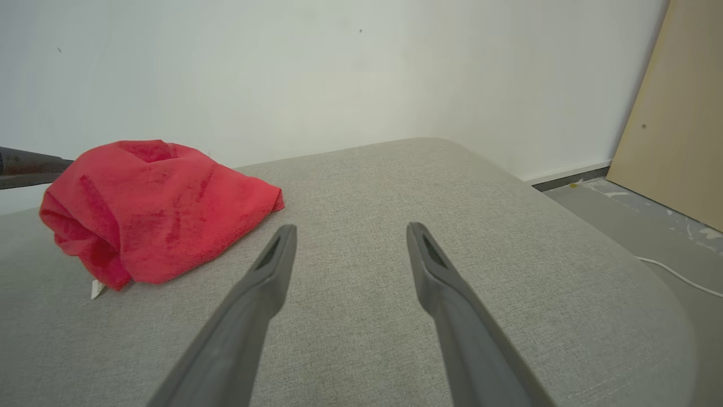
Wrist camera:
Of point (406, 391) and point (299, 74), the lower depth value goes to point (406, 391).
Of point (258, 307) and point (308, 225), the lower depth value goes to point (258, 307).
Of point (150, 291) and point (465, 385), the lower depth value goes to point (465, 385).
